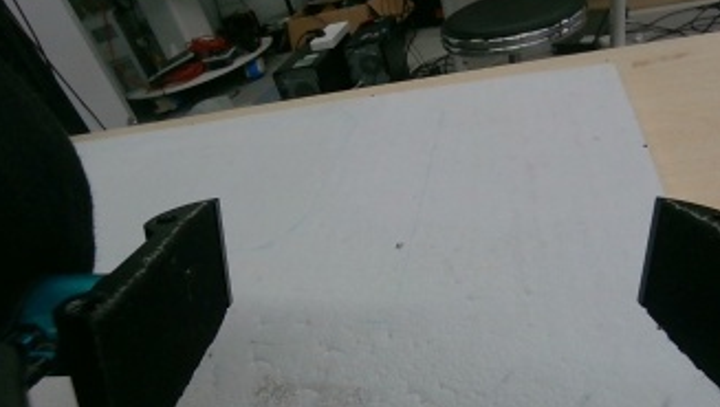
<question>Does the camera see the point at (x=168, y=234) from a shorter distance than the point at (x=448, y=27)?
1: No
2: Yes</question>
<answer>2: Yes</answer>
<question>Looking at this photo, what's the depth of the round black stool at (x=516, y=18)?
1: 3333 mm
2: 1813 mm
3: 987 mm
4: 537 mm</question>
<answer>3: 987 mm</answer>
<question>Which one's further back, the point at (x=265, y=359) or the point at (x=487, y=91)?
1: the point at (x=265, y=359)
2: the point at (x=487, y=91)</question>
<answer>2: the point at (x=487, y=91)</answer>
<question>Based on this photo, what's the distance between the round black stool at (x=516, y=18) and the point at (x=265, y=359)?
1: 532 mm
2: 973 mm</question>
<answer>2: 973 mm</answer>
<question>Distance of the point at (x=197, y=192) from the lens?
1: 212 mm
2: 368 mm</question>
<answer>2: 368 mm</answer>
